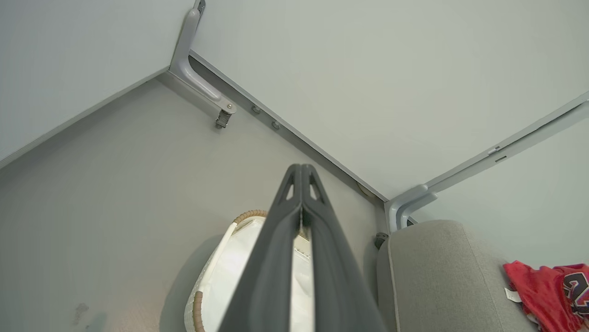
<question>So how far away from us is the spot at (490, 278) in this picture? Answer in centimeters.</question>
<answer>About 49.9 cm from the camera.</answer>
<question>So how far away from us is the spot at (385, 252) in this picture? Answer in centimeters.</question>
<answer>About 72.7 cm from the camera.</answer>
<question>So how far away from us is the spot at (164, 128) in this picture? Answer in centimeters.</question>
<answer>About 62.3 cm from the camera.</answer>
